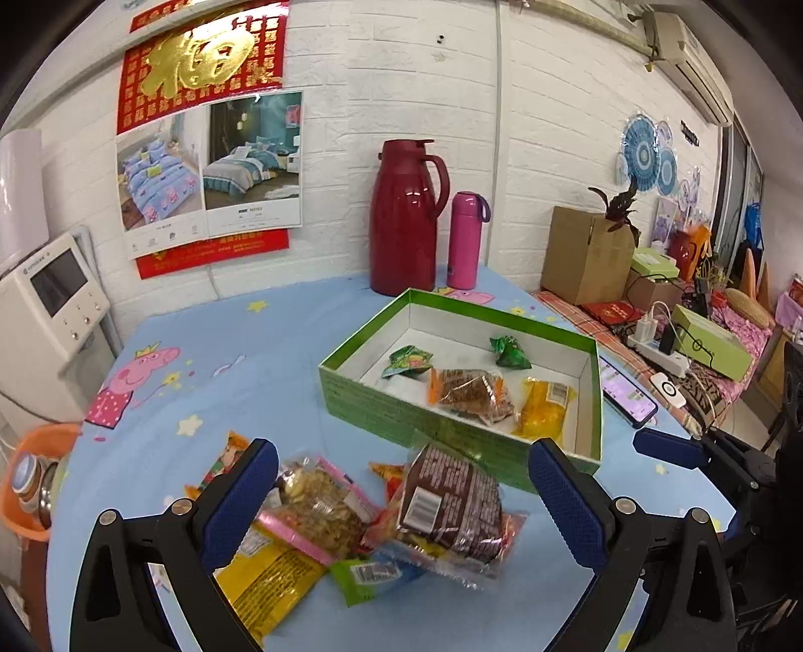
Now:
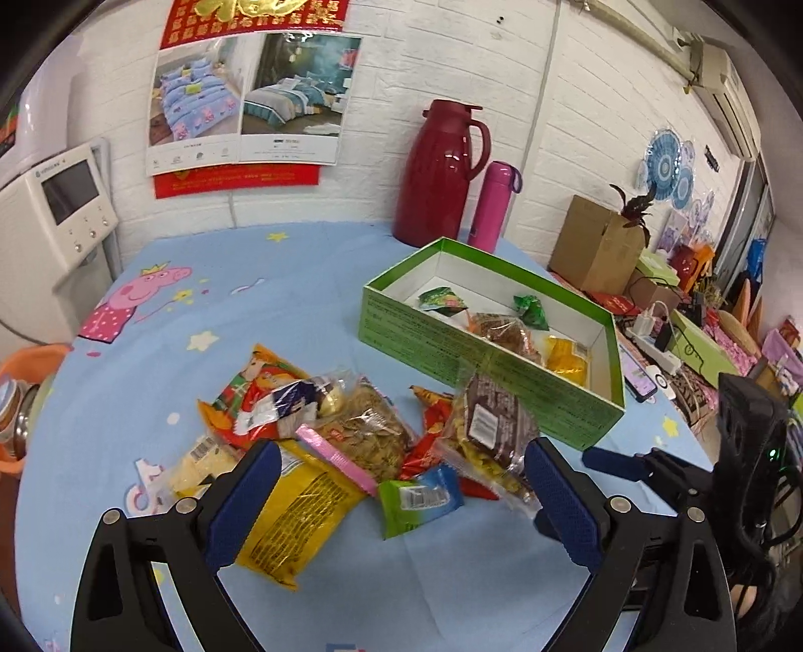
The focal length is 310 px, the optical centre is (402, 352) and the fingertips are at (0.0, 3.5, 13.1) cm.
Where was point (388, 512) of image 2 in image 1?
[345, 586]
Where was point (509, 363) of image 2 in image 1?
[466, 431]
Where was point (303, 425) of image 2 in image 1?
[264, 512]
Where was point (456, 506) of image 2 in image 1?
[414, 577]
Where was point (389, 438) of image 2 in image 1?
[337, 522]
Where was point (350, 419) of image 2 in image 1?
[304, 504]
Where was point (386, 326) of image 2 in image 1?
[347, 401]
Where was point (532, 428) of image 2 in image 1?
[488, 499]
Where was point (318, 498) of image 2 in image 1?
[282, 573]
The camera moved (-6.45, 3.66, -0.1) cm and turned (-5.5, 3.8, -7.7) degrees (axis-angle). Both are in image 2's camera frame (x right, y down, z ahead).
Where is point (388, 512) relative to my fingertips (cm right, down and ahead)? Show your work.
Match in image 1: (345, 586)
Lens distortion: too large to triangulate
Estimated depth ≈ 18.3 cm
Right of the camera ≈ -0.9 cm
Down from the camera ≈ 10.5 cm
Offset = (right, down, depth) − fingertips = (-0.9, 10.5, 18.3) − (0.0, 3.5, 13.1) = (-0.9, 7.0, 5.2) cm
Would the fingertips close on that exact spot? no
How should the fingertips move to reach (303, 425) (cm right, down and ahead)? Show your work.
Match in image 1: (264, 512)
Lens distortion: too large to triangulate
Estimated depth ≈ 19.6 cm
Right of the camera ≈ -6.6 cm
Down from the camera ≈ 4.9 cm
Offset = (right, down, depth) − fingertips = (-6.6, 4.9, 19.6) − (0.0, 3.5, 13.1) = (-6.6, 1.4, 6.5) cm
Would the fingertips close on that exact spot? no
